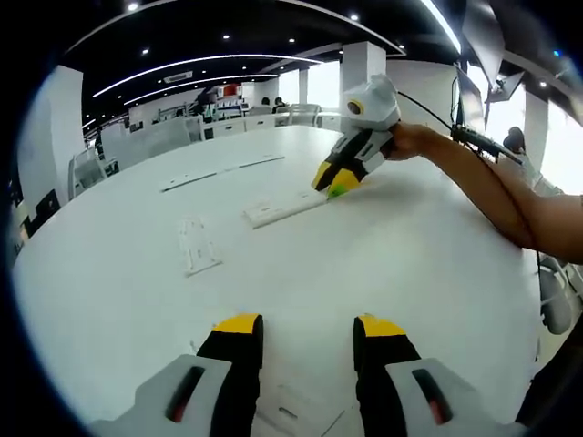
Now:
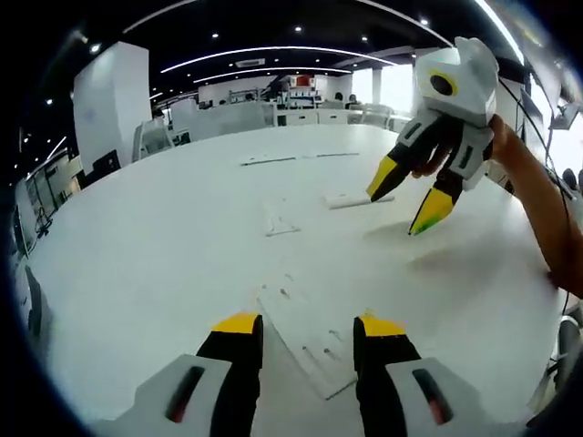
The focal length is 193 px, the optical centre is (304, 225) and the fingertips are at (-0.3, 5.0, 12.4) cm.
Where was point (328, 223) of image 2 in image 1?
[253, 245]
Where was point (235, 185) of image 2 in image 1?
[156, 216]
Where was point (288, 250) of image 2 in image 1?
[211, 290]
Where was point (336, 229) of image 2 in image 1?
[263, 252]
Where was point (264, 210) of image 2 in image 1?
[179, 240]
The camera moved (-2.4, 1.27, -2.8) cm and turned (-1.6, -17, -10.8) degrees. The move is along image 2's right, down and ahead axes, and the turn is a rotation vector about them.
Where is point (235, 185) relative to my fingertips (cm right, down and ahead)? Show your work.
In image 1: (156, 216)
Lens distortion: too large to triangulate
Depth by eye ≈ 31.4 cm
Right of the camera ≈ -12.0 cm
Down from the camera ≈ -6.9 cm
Offset = (right, down, depth) − fingertips = (-12.0, -6.9, 31.4) − (-0.3, 5.0, 12.4) = (-11.7, -11.9, 19.0) cm
Is that point where the fingertips would close? no
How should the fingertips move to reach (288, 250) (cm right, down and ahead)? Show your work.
In image 1: (211, 290)
Lens distortion: too large to triangulate
Depth by eye ≈ 18.7 cm
Right of the camera = (x − centre x) × depth / focal length = (288 − 304) × 18.7 / 193 = -1.6 cm
Down from the camera = (y − centre y) × depth / focal length = (250 − 225) × 18.7 / 193 = 2.4 cm
Offset = (right, down, depth) − fingertips = (-1.6, 2.4, 18.7) − (-0.3, 5.0, 12.4) = (-1.3, -2.6, 6.3) cm
Is that point where the fingertips would close? no
